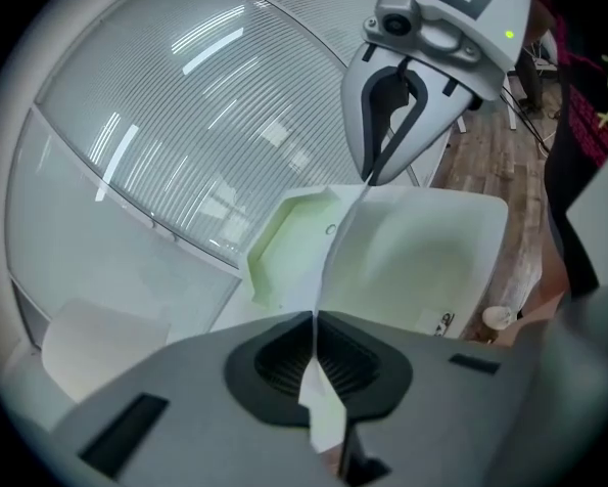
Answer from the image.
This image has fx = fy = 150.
<question>Which is nearer in depth, the point at (232, 161) or the point at (349, 344)? Reply in plain English.</question>
<answer>The closer one is the point at (349, 344).</answer>
<question>whether the point at (191, 129) is farther from the viewer than the point at (330, 137)</question>
<answer>no</answer>
<question>What's the depth of the point at (196, 254) in this frame in centimeters? Reply in plain English.</question>
<answer>That's 45.8 cm.</answer>
